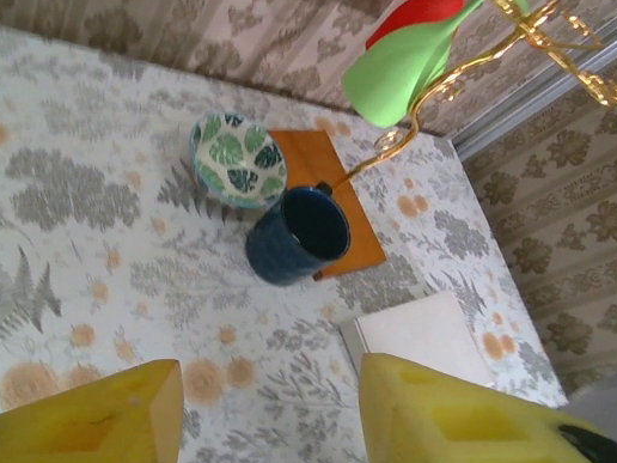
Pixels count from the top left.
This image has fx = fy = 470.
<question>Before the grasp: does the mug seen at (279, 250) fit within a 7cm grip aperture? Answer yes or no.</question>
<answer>no</answer>
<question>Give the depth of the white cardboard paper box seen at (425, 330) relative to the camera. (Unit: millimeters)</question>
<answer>576mm</answer>
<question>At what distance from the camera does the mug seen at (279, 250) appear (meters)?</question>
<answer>0.479m</answer>
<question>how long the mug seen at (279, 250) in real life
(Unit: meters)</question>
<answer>0.117m</answer>
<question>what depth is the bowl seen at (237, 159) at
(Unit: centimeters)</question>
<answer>57.2cm</answer>
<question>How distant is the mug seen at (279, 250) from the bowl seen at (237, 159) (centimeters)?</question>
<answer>14.7cm</answer>
